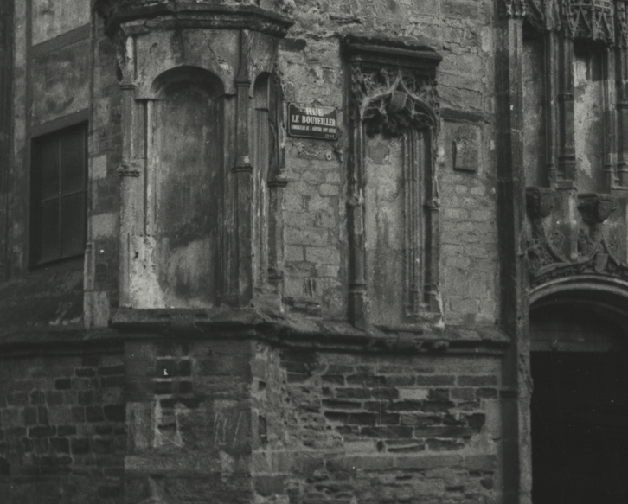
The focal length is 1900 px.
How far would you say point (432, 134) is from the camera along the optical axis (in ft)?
49.4

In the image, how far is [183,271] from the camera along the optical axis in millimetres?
13226

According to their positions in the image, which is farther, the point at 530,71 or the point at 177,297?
the point at 530,71

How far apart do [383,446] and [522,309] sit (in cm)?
169

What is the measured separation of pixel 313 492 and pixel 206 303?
6.30 feet

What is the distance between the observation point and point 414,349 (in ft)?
48.4

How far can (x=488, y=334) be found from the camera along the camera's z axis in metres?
15.1

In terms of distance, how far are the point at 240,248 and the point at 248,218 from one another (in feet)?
0.72

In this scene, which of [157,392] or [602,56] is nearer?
[157,392]

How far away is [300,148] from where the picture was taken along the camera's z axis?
567 inches

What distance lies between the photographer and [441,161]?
15.1 meters

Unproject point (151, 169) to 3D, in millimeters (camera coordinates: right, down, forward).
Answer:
(-1129, -574, 13360)

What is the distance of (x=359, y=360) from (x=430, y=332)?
2.12ft

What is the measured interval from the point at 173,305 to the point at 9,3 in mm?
5111

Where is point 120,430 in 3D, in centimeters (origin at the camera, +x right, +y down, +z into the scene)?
(-144, 133, 1446)

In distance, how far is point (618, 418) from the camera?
54.1 feet

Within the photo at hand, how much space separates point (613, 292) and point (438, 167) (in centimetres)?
211

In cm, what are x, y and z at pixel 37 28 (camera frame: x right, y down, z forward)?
(-243, -197, 1689)

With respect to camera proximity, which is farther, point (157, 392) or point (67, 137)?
point (67, 137)

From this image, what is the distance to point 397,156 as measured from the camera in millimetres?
14978

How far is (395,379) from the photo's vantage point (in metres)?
14.7
